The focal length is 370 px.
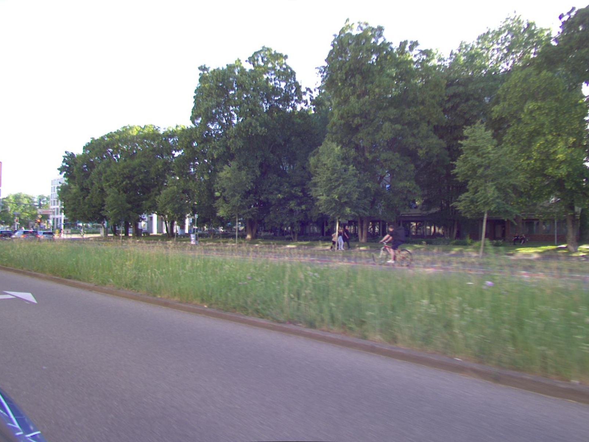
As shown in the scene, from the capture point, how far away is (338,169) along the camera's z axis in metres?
23.4

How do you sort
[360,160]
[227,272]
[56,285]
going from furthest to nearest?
[360,160], [56,285], [227,272]

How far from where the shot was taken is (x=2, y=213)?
2378 cm

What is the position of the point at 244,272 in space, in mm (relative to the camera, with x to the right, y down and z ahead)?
(-1104, 1102, 8054)

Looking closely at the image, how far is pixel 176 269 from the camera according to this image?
822 centimetres

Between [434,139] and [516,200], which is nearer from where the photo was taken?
[516,200]

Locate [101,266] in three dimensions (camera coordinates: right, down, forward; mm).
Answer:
(-5280, 1199, 10056)

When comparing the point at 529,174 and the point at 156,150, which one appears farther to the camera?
the point at 156,150

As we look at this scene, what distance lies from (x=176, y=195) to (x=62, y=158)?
29.0 meters

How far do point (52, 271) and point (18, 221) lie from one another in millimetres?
77503

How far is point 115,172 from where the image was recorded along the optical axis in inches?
1688

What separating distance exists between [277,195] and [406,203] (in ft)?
37.7

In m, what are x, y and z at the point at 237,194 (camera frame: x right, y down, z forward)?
(-4.64, -2.09, 30.19)

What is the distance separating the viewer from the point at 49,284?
9.51 metres

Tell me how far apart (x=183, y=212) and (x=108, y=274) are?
27.4 metres

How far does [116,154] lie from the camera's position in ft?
168

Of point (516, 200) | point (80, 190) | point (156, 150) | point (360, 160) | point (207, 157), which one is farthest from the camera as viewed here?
point (80, 190)

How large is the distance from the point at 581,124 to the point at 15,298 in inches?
1014

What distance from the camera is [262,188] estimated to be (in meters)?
36.0

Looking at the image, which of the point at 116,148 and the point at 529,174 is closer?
the point at 529,174

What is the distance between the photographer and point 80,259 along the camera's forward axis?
11181 mm

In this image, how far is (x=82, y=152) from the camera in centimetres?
4968

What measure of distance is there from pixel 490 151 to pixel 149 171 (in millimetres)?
41580
